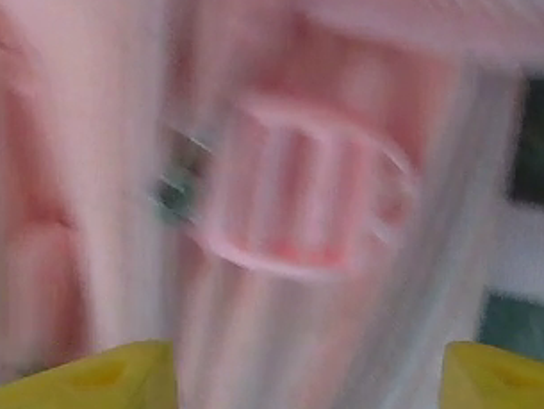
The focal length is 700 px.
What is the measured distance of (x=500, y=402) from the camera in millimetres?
75

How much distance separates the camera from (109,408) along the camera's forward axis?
7.6 centimetres

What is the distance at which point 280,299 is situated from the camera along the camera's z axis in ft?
0.500

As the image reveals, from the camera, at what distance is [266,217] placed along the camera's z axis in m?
0.141

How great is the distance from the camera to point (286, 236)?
5.56 inches

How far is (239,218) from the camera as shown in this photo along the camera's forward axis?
0.141 metres

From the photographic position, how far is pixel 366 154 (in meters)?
0.132

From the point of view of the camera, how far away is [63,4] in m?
0.141

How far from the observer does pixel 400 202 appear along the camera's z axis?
0.137 m
